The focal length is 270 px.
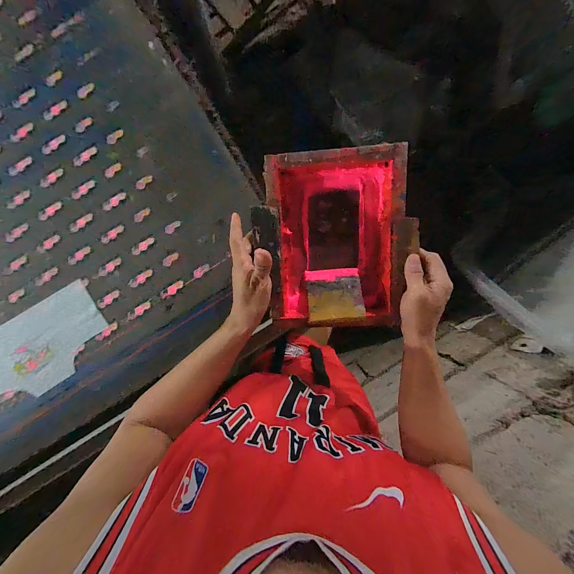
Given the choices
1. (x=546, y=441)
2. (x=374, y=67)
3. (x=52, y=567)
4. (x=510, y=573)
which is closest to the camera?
(x=510, y=573)

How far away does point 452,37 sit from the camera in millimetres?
1206

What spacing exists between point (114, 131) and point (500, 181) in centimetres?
147.6

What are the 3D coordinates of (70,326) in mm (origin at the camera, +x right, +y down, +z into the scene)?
(-421, 78, 522)

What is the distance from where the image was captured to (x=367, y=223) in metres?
0.438

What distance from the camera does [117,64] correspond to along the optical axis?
0.525 meters

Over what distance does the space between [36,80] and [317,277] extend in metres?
0.666

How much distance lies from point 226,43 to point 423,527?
1946 mm

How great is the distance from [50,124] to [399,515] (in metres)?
0.803

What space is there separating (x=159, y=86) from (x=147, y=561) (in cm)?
68.2

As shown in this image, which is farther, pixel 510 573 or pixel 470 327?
pixel 470 327

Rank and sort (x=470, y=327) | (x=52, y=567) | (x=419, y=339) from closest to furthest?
1. (x=52, y=567)
2. (x=419, y=339)
3. (x=470, y=327)

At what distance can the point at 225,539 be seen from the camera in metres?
0.194

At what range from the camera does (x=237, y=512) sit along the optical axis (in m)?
0.214

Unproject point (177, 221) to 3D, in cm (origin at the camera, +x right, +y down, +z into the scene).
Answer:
(-21.0, -12.6, 51.6)

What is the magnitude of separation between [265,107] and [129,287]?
159.7 centimetres

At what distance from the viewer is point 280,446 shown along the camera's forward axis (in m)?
0.307

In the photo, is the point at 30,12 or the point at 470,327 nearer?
the point at 30,12

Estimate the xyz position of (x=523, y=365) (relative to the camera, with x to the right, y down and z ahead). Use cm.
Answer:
(55.7, 18.5, 63.1)

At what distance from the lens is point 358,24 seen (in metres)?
1.442

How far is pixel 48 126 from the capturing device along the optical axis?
1.691ft

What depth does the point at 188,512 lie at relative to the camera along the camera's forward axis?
0.210 m

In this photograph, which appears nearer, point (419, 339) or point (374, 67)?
point (419, 339)
